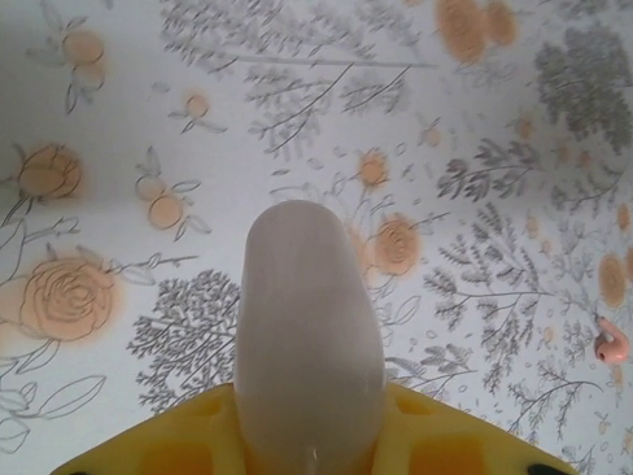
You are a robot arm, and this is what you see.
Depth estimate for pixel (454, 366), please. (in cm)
26.4
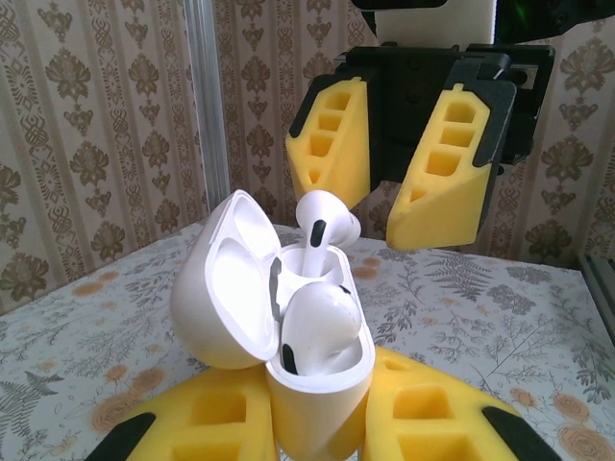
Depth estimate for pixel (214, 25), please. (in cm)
75.8
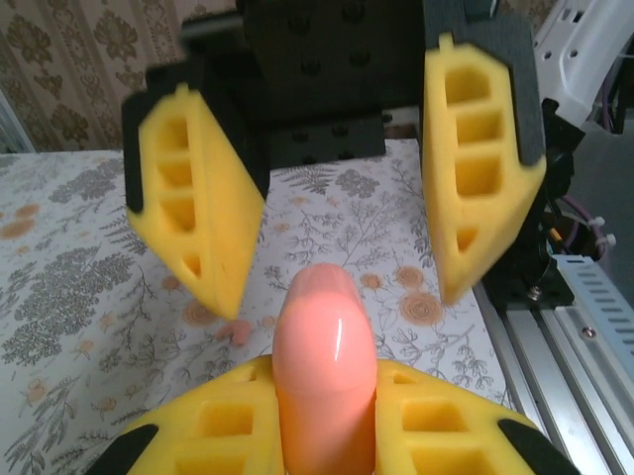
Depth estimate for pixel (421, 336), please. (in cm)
32.9
